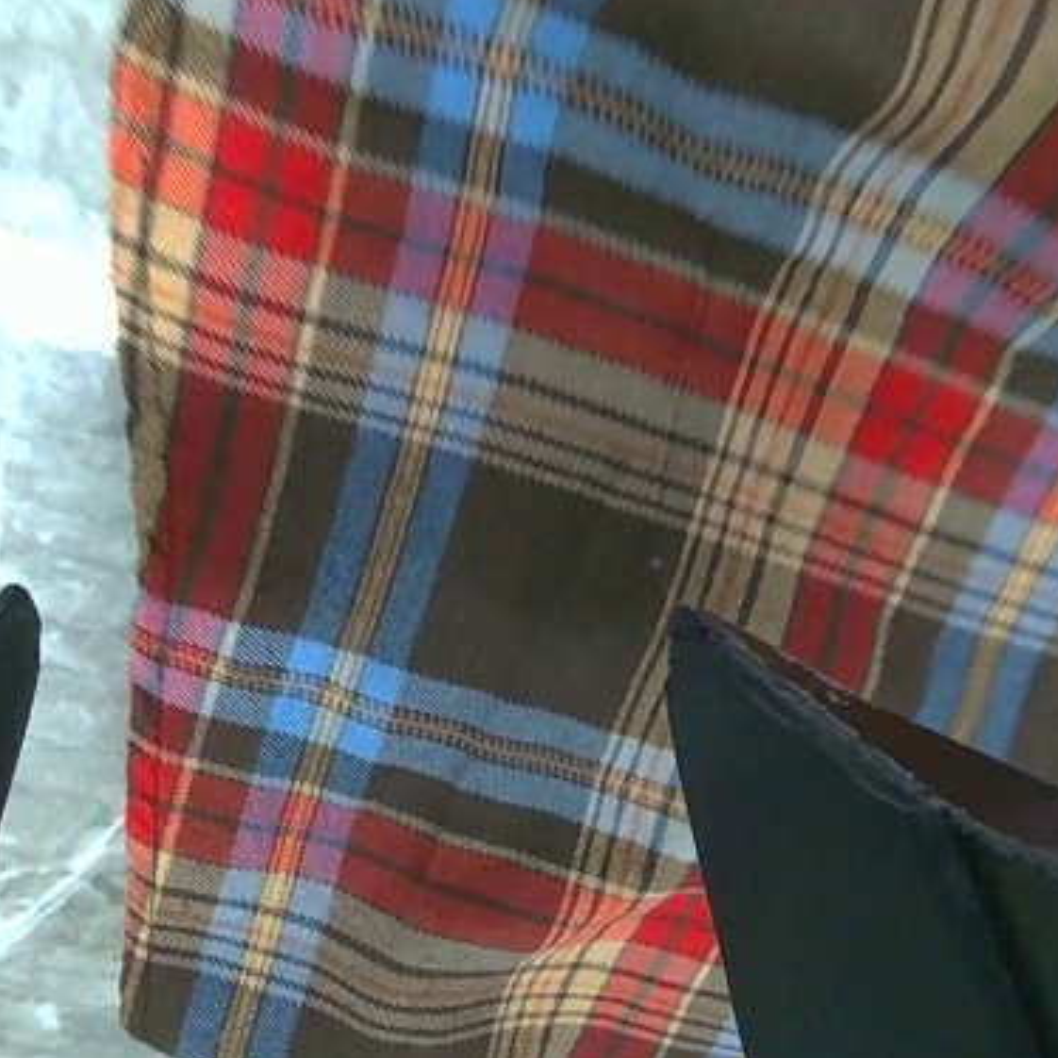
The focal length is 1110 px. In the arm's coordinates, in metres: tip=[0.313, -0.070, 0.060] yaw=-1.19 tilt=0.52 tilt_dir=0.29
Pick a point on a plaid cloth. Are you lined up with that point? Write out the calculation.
Plaid cloth: pixel (756, 216)
Spot straight below the gripper: (347, 503)
Offset right in the image ≈ 0.064 m
Offset up in the image ≈ 0.050 m
Image right, in the arm's axes = (cos(yaw), sin(yaw)) = (cos(-1.19), sin(-1.19)) = (0.372, -0.928)
Image up, in the arm's axes = (-sin(yaw), cos(yaw)) = (0.928, 0.372)
Move = offset right * image right + offset up * image up = 0.064 * (0.372, -0.928) + 0.050 * (0.928, 0.372) = (0.070, -0.041) m
Goal = tip + move = (0.313, -0.070) + (0.070, -0.041) = (0.383, -0.111) m
Length of the move = sqrt(0.070^2 + (-0.041)^2) = 0.081 m
Lined up (within 0.02 m)? 0.081 >= 0.02, so no
